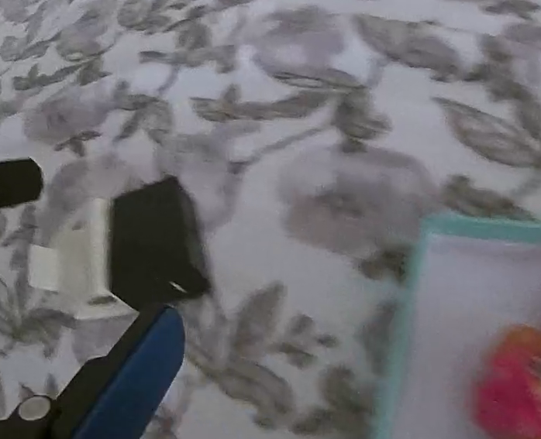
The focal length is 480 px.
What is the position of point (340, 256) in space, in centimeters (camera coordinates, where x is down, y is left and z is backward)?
(1.6, -3.1, -20.9)

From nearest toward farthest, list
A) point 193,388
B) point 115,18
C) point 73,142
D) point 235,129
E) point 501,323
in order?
point 501,323, point 193,388, point 235,129, point 73,142, point 115,18

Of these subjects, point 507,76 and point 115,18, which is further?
point 115,18

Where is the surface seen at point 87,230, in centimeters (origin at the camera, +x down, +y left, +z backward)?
(0.7, 8.9, -21.9)

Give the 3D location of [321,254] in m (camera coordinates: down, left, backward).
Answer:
(0.016, -0.022, -0.212)

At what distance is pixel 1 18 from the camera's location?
1.427 ft

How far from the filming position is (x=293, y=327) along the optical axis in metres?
0.20

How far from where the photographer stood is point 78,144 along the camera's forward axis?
292mm

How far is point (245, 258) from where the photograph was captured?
222mm

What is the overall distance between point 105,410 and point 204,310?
137mm

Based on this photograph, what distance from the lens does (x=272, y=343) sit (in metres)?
0.20

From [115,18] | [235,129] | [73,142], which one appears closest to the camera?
[235,129]

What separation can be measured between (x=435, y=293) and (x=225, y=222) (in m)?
0.10

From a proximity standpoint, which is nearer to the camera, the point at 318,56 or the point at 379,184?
the point at 379,184

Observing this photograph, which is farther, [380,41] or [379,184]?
[380,41]

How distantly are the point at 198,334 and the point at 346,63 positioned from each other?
164mm

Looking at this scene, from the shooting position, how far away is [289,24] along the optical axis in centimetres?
27.4

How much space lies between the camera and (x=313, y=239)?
0.710ft

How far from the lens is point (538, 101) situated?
0.21 m

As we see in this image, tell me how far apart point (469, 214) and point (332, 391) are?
98 millimetres

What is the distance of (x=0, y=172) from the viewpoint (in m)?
0.17

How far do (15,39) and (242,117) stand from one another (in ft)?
0.98

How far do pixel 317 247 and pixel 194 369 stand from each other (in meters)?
0.08
